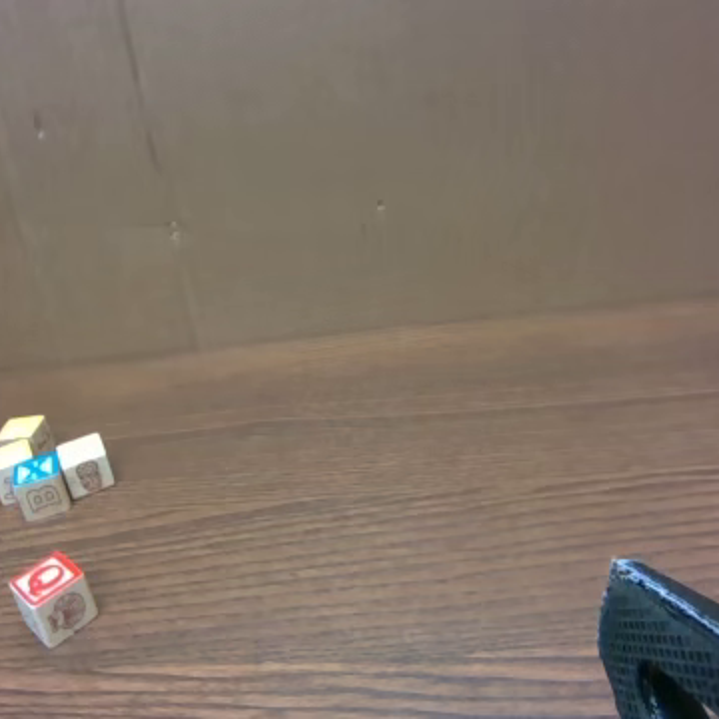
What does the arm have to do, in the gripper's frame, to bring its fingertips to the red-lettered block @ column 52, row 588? 0.120 m left, 0.176 m down, 0.180 m forward.
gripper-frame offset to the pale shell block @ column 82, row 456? 0.140 m left, 0.177 m down, 0.305 m forward.
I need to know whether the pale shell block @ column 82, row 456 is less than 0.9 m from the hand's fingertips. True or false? True.
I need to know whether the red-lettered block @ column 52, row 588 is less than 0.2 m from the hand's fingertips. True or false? False.
